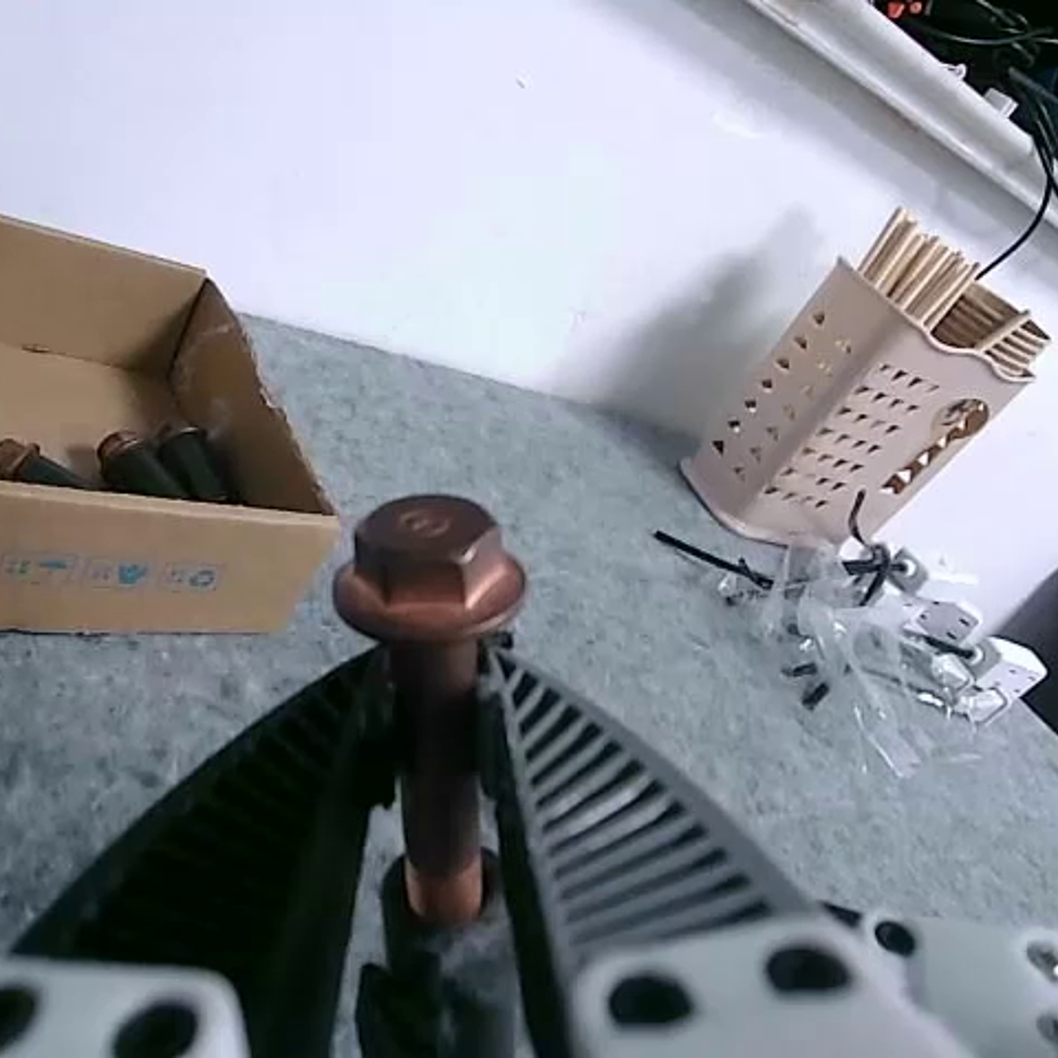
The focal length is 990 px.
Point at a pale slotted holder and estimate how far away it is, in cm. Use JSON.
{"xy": [862, 386], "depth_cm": 55.4}
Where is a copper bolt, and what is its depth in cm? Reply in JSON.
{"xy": [433, 578], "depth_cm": 11.2}
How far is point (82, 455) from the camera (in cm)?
35.0
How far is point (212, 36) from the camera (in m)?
0.409
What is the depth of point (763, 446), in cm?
59.9
